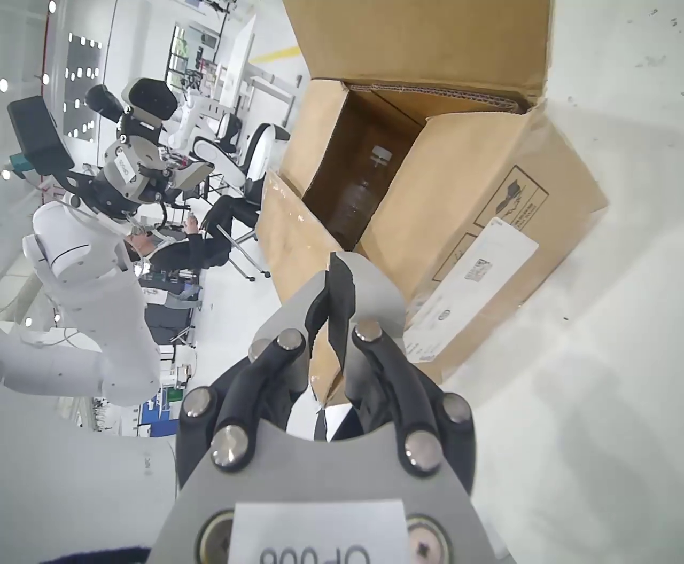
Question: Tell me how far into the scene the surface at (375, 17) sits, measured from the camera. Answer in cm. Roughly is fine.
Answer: 16 cm.

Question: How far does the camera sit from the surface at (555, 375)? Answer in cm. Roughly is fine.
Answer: 21 cm.

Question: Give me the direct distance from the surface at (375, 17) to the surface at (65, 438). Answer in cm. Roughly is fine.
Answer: 56 cm.

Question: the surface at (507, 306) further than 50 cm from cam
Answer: Nope.

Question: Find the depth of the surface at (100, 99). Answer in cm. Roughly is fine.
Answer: 147 cm.

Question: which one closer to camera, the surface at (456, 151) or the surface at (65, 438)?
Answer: The surface at (456, 151).

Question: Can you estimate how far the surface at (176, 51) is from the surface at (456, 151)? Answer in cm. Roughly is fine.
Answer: 755 cm.

